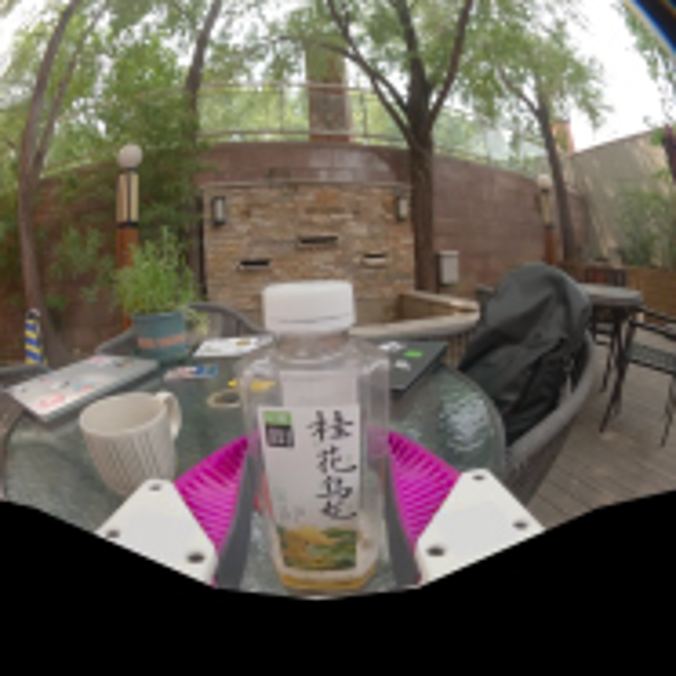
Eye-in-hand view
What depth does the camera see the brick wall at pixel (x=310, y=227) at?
about 3.32 meters
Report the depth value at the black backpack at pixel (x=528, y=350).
about 0.54 meters
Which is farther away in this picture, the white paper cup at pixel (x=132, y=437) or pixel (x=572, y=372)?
pixel (x=572, y=372)
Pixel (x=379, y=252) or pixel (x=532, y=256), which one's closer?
pixel (x=379, y=252)
